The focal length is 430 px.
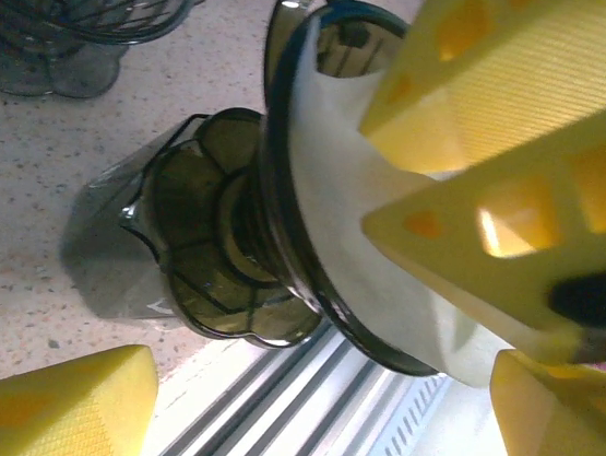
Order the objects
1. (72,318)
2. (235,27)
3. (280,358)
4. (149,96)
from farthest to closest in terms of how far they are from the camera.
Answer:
(235,27)
(280,358)
(149,96)
(72,318)

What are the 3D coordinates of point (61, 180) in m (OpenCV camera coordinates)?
(-0.123, -0.024, 0.219)

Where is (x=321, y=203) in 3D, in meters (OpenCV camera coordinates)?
(0.004, -0.005, 0.086)

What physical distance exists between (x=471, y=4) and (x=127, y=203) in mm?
122

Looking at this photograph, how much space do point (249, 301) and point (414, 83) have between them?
0.11 meters

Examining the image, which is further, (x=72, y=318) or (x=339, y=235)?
(x=72, y=318)

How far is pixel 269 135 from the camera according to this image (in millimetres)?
90

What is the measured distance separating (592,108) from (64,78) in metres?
0.24

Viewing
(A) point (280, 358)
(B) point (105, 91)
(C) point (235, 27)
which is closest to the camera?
(B) point (105, 91)

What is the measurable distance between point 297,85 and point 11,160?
0.18 m

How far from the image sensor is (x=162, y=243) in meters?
0.14

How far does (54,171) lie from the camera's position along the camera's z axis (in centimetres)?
21.7

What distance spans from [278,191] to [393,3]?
0.49 metres

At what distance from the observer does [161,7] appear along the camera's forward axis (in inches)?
7.61

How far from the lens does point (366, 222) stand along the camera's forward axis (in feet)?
0.25

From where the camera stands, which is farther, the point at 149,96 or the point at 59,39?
the point at 149,96

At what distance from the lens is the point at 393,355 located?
9.6 centimetres

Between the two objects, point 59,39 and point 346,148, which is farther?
point 59,39

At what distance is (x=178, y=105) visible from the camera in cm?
27.2

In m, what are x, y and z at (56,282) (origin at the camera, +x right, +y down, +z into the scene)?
(-0.119, 0.026, 0.209)

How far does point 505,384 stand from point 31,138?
0.757ft

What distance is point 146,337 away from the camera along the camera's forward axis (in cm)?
23.3

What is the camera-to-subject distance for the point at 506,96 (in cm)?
7.3
